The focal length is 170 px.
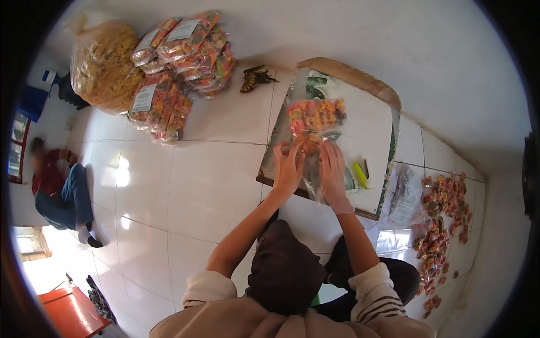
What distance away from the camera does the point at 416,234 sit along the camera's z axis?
1.819 feet

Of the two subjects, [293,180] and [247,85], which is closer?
[293,180]

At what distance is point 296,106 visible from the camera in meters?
0.43

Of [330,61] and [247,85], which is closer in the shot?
[330,61]

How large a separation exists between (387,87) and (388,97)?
0.128ft

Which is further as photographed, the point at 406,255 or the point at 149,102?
the point at 406,255

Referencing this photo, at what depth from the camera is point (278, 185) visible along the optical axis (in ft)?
1.31

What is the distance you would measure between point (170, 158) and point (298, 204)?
1.30 meters

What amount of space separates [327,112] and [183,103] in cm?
57.2

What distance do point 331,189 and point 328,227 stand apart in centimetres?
28.5

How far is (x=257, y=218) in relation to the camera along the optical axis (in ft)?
1.16

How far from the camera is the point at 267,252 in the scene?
0.895 feet

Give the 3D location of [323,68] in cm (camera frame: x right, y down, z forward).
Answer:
(16.3, -34.2, 45.8)

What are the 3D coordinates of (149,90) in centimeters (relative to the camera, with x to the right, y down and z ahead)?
(-41.9, -29.0, 42.5)

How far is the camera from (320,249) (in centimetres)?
61.3

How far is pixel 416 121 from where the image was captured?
0.63 m

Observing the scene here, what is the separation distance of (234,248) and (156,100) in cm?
52.1

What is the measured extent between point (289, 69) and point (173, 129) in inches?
21.56

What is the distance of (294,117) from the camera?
43.0 centimetres

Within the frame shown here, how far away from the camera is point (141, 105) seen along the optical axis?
1.387 ft

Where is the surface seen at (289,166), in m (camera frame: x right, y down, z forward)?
(0.039, -0.021, 0.408)
